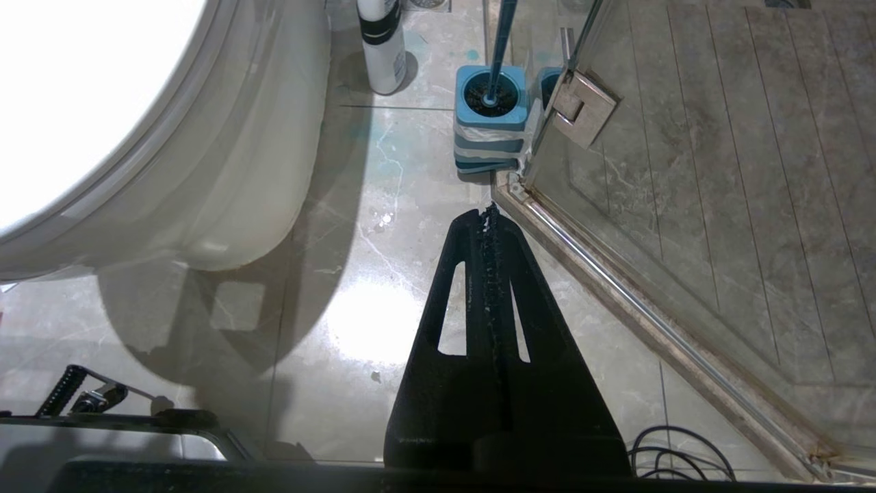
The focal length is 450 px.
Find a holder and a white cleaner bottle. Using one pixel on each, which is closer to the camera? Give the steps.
Holder: pixel (492, 103), depth ≈ 62.8 cm
White cleaner bottle: pixel (382, 41), depth ≈ 69.6 cm
Comparison: 62.8 < 69.6
Closer to the camera: holder
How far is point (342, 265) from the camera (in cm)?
70.1
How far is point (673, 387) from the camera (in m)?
0.64
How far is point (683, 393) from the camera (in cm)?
63.5
